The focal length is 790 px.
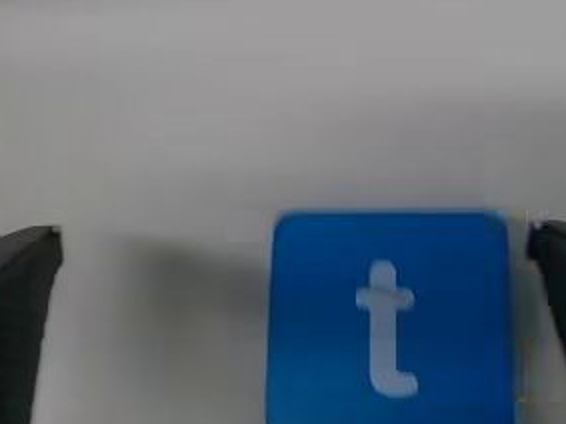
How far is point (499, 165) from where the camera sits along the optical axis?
0.409ft

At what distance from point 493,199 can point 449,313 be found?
2.2 cm

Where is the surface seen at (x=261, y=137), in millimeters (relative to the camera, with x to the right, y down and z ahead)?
(-4, -13, 133)

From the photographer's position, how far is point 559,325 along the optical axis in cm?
9.6

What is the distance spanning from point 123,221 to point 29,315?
4.4cm

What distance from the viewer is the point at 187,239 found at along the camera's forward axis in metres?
0.130

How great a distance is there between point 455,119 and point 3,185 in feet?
0.257

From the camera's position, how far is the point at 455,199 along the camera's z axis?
0.411ft

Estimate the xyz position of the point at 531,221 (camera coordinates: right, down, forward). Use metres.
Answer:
(0.037, 0.001, 0.123)

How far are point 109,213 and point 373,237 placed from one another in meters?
0.045

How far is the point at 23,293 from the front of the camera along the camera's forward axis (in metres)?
0.087

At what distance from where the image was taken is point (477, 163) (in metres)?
0.125

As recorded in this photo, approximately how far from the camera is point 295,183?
130mm

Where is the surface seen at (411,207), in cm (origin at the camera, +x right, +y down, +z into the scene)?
(2.0, -0.1, 12.6)

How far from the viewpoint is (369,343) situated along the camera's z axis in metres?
0.113

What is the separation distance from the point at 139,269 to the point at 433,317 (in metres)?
0.048

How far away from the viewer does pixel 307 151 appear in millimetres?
131
